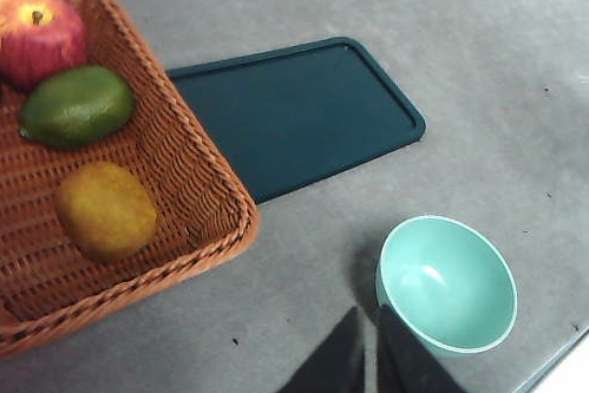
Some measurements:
If the gripper moves 35 cm in the direction it points, is it still short of the golden fruit at (106,211), or not? Yes or no? -> no
How far must the fingertips go to be at the wicker basket at (210,187)? Answer in a sentence. -> The wicker basket at (210,187) is 30.6 cm away.
Operator question: is the golden fruit at (106,211) to the gripper's left in this view? Yes or no? -> yes
